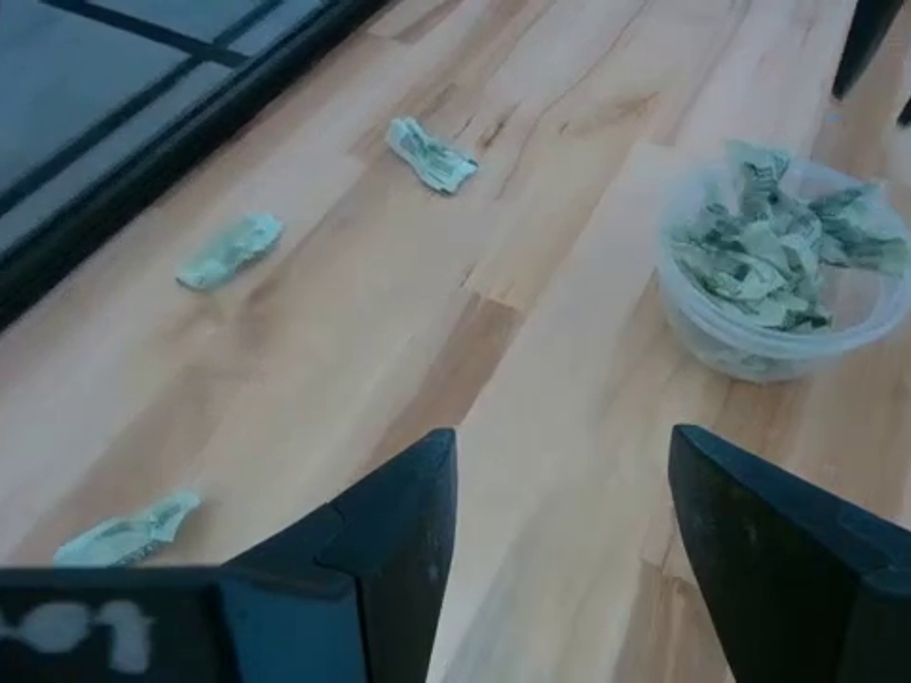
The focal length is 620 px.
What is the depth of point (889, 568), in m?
0.059
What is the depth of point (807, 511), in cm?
7.2
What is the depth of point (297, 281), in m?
0.312
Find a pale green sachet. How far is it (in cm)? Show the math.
Position in the image: (249, 238)
Edges: (184, 285), (276, 219)
Apparent size = √((276 − 184)² + (285 − 219)²) = 113 px
Physical size ≈ 5.8 cm
Depth = focal length × physical size ÷ apparent size = 620 × 5.8 ÷ 113 = 31.8 cm
